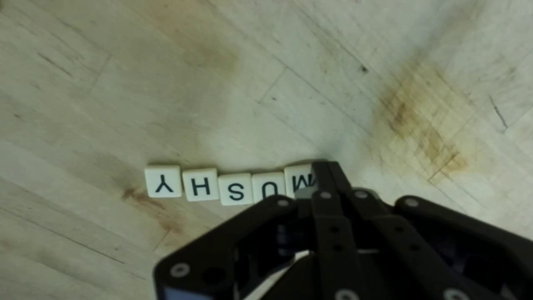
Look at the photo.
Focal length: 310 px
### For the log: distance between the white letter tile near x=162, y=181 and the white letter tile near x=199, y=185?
0.020 metres

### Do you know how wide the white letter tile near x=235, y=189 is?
0.018 metres

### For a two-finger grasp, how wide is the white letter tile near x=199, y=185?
0.019 metres

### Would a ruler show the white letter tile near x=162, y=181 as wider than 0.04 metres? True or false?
false

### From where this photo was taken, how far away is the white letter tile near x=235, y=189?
0.172 metres

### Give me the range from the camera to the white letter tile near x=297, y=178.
0.173 metres

